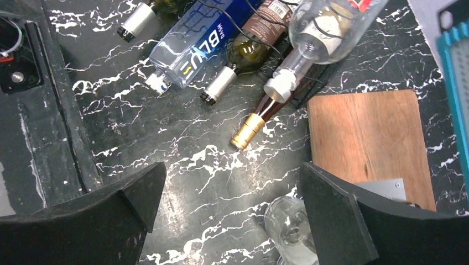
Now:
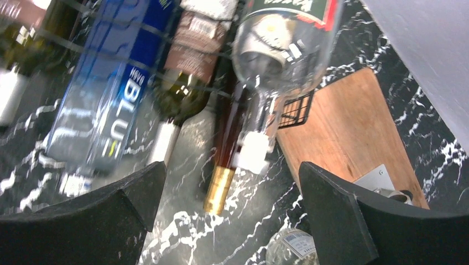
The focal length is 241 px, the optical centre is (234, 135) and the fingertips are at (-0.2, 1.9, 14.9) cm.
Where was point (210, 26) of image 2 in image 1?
[283, 10]
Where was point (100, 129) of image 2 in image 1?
[185, 54]
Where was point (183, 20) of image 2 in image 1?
[265, 2]
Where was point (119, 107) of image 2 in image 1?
[201, 44]
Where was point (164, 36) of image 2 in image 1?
[249, 12]
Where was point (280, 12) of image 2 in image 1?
out of view
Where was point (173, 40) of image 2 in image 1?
[254, 12]
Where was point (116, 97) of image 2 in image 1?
[202, 36]
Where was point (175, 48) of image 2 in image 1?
[253, 17]
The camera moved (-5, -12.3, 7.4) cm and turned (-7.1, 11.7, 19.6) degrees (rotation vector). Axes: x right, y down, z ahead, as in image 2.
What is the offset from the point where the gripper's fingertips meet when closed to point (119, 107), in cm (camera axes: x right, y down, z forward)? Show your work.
Match in image 1: (201, 44)
Lens distortion: small
Without the rotation = (201, 44) rotated by (7.1, -11.7, -19.6) degrees = (108, 29)
Shift in y = 29 - 107 = -78 px
Pixels from centre = 29 - 135 = -106 px
Depth = (focal length * move down - pixels from centre * move ahead) / shift = (241 * (-12.3) - (-106) * 7.4) / (-78) = (-2964.3 - (-784.4)) / (-78) = -2179.9 / (-78) = 27.9 cm
Right of the camera: about -13.5 cm
Down from the camera: about -3.2 cm
From the fingertips = (right, down, depth) - fingertips = (-13.5, -3.2, 27.9) - (-0.2, 1.9, 14.9) = (-13.3, -5.1, 13.0) cm
Between the fingers? no
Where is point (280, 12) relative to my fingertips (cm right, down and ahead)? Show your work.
Match in image 1: out of view, so can't triangulate
Depth: about 19.3 cm
Right of the camera = (x - centre x) * depth / focal length = (280 - 234) * 19.3 / 241 = 3.7 cm
Down from the camera = (y - centre y) * depth / focal length = (12 - 135) * 19.3 / 241 = -9.9 cm
From the fingertips = (right, down, depth) - fingertips = (3.7, -9.9, 19.3) - (-0.2, 1.9, 14.9) = (3.9, -11.8, 4.4) cm
Between the fingers? no
